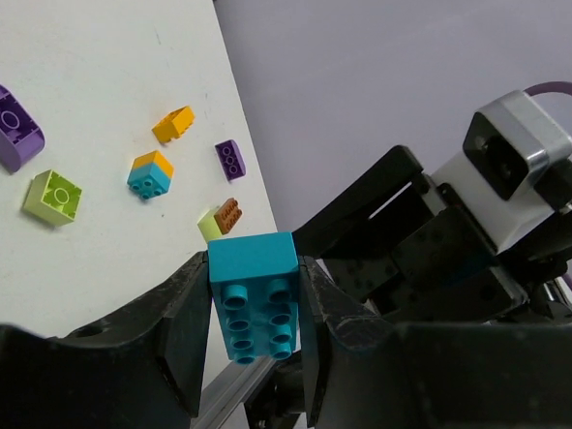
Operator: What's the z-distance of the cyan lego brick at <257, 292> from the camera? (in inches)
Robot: About 5.4 in.
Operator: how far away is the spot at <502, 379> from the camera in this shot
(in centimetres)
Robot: Maybe 3.2 cm.
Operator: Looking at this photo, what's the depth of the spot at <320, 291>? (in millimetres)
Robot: 102 mm.
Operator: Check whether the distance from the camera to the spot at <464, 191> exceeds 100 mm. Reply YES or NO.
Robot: YES
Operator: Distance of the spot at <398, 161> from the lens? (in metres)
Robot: About 0.224 m from the camera.
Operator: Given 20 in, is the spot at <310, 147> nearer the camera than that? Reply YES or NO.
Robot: NO
